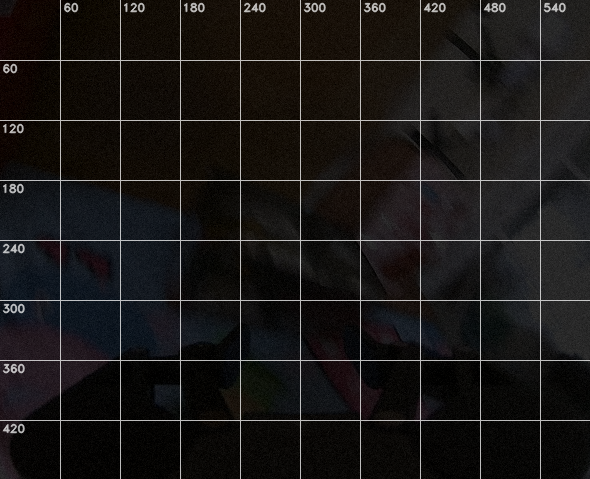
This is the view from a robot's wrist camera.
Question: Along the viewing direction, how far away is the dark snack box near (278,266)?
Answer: Roughly 216mm from the viewpoint.

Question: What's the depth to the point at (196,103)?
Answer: It's 287mm away.

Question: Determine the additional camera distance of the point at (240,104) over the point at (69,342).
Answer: Roughly 164mm farther from the camera.

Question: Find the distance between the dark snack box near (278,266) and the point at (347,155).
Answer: Close to 249mm.

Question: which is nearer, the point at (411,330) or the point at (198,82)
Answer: It's the point at (198,82).

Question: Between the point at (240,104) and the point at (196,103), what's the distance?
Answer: approx 49mm

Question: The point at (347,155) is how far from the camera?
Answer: Estimated at 404mm.

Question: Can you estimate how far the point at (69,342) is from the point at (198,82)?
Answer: Straight line: 266mm.

